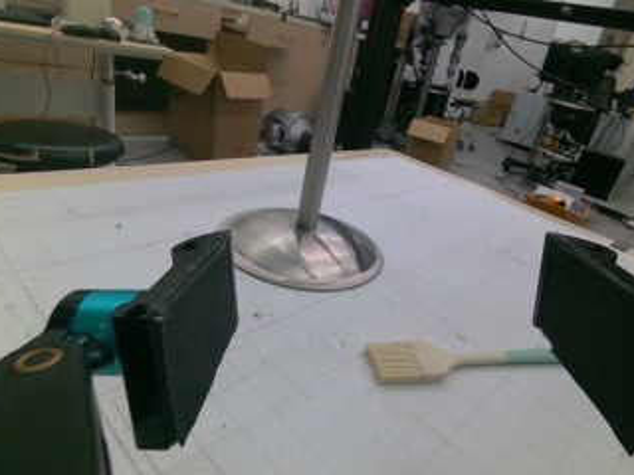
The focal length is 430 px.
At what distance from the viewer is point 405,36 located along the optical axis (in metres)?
3.386

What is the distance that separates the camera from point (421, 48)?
3392 millimetres

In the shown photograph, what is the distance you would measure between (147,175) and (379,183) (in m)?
0.294

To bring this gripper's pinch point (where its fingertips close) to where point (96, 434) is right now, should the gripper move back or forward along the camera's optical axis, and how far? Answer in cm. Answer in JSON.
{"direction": "back", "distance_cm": 6.2}

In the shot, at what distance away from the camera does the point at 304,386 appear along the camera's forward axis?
0.238m

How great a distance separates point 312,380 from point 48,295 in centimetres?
16.9

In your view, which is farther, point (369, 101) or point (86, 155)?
point (369, 101)

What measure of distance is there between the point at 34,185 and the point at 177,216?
0.130 metres

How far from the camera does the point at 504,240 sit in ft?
1.600

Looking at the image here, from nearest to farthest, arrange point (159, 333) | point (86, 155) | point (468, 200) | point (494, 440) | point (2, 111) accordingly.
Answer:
point (159, 333)
point (494, 440)
point (468, 200)
point (86, 155)
point (2, 111)

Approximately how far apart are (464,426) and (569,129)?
3901 millimetres

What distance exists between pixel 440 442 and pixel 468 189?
50.7 centimetres

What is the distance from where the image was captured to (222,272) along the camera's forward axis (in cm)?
9.6

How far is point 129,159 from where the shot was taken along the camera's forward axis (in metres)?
2.266

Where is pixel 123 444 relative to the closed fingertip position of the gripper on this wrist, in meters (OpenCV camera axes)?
(-0.101, 0.083, 0.080)

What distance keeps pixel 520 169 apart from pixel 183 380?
393.1cm

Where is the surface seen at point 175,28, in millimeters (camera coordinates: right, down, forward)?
(-793, -1178, 2462)

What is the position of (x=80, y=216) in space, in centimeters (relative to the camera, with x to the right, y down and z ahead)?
(-19.3, -1.7, 36.4)

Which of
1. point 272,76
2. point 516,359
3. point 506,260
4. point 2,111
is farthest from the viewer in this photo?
point 272,76

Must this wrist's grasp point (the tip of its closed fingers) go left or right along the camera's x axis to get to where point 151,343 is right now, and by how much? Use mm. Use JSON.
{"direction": "left", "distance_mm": 43}

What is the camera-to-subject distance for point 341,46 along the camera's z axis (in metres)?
0.315

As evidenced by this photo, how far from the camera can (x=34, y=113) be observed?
1.851 m

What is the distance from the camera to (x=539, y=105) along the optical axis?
359.9 cm

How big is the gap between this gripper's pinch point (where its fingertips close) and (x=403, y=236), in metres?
0.342

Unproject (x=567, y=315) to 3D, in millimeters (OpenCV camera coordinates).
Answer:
(53, 17, 87)

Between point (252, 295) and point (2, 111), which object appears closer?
point (252, 295)

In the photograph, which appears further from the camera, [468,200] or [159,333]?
[468,200]
